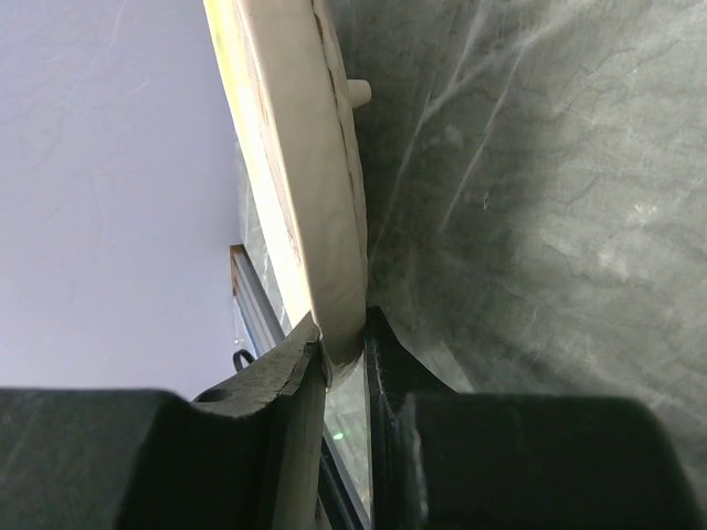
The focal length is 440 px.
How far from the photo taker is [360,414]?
23.2 centimetres

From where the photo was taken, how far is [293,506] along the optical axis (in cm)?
7.7

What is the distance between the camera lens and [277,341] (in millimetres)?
400

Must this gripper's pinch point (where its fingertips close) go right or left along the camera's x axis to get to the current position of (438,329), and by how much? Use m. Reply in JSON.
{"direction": "right", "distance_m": 0.031}

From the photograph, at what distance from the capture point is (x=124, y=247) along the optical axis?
0.487m

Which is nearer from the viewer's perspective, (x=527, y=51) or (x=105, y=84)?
(x=527, y=51)

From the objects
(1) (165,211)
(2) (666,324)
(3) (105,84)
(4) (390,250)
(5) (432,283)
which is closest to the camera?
(2) (666,324)

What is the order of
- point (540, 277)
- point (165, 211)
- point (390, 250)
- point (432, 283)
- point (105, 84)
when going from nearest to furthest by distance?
1. point (540, 277)
2. point (432, 283)
3. point (390, 250)
4. point (105, 84)
5. point (165, 211)

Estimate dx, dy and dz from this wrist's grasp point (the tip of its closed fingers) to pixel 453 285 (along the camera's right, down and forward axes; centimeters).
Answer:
(3.4, -1.1, -1.1)

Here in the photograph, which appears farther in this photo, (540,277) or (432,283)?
(432,283)

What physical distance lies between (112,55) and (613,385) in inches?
18.49

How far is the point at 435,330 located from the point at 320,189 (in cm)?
7.5

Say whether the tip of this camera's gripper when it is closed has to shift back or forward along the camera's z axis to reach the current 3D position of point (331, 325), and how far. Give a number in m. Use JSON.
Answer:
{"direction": "back", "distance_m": 0.030}

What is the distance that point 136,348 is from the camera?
21.97 inches

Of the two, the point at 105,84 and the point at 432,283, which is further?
the point at 105,84

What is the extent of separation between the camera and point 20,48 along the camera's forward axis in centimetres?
36.8

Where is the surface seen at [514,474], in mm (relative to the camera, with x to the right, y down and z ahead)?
(11, 15, 31)

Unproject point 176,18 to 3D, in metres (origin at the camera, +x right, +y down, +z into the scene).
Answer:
(-0.174, -0.229, 0.402)

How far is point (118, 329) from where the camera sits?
0.534 metres

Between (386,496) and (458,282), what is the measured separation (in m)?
0.082

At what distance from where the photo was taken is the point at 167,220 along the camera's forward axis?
0.492 m

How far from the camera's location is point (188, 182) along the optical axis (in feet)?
1.575

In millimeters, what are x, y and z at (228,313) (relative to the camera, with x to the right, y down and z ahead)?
(-183, 69, 594)

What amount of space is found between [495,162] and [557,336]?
4.6 cm

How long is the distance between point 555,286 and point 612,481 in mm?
77

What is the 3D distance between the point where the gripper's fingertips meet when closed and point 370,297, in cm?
4.9

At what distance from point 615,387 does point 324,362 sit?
71mm
